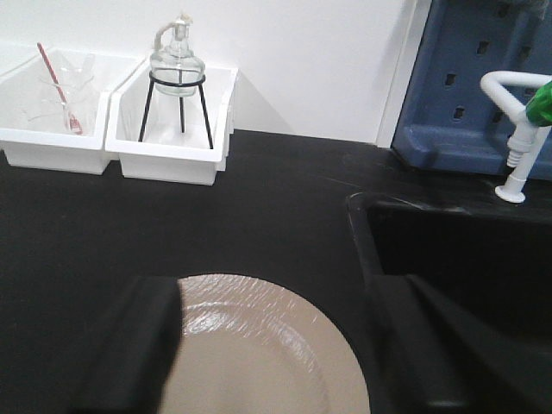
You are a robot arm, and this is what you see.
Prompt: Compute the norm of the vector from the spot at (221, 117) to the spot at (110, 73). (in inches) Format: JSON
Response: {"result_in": 10.8}

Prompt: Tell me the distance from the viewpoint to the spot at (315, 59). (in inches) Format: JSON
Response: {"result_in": 28.7}

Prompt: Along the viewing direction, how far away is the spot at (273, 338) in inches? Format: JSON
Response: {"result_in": 14.4}

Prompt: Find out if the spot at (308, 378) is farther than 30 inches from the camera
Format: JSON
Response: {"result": false}

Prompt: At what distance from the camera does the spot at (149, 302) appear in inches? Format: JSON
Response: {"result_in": 3.9}

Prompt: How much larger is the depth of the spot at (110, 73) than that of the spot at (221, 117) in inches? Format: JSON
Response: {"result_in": 5.8}

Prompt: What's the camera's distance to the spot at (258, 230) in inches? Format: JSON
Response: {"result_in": 21.4}

